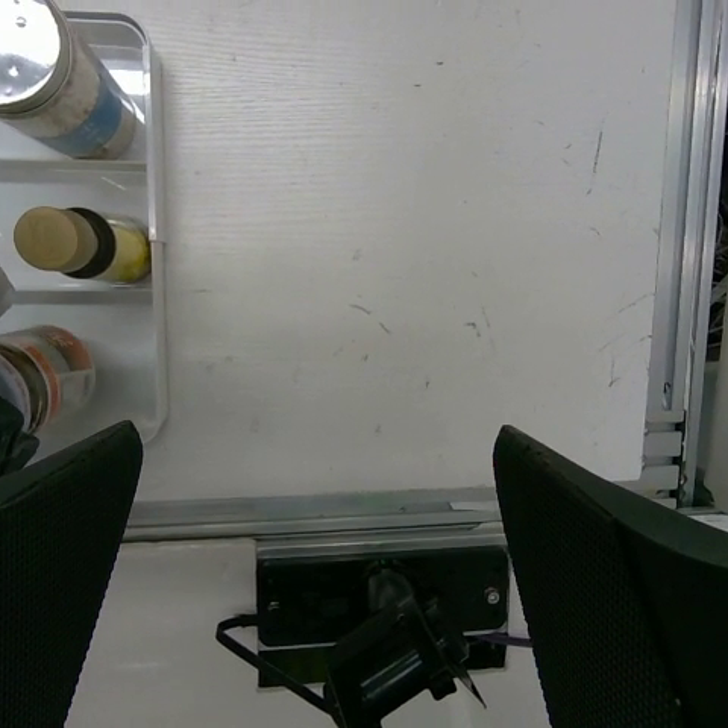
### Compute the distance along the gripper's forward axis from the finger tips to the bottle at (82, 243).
133 mm

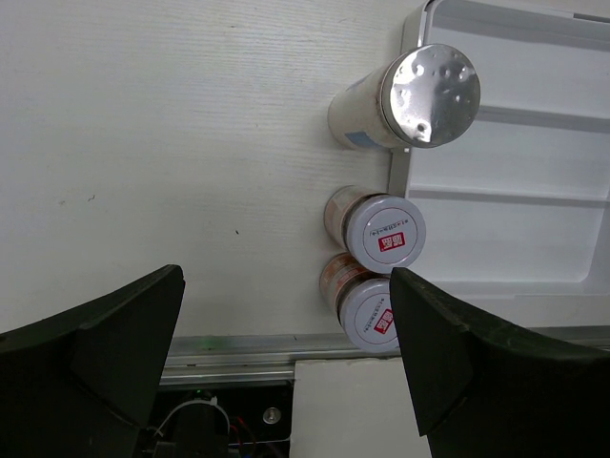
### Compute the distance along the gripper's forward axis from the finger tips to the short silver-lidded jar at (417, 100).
113 mm

